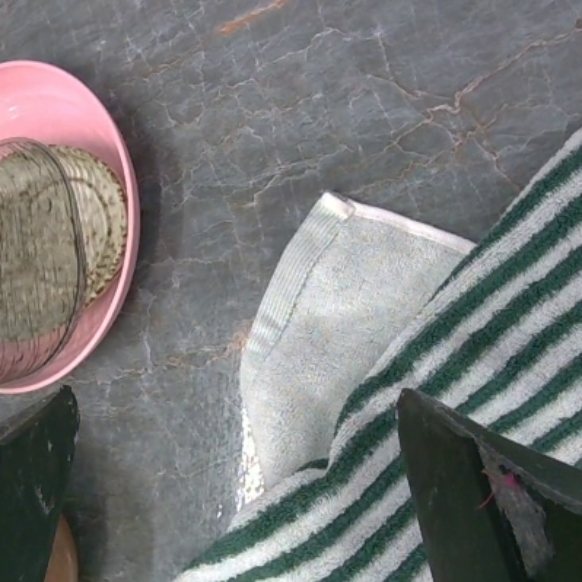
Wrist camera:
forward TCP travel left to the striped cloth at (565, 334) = 2.5 in
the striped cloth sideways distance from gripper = right by 5.2 in
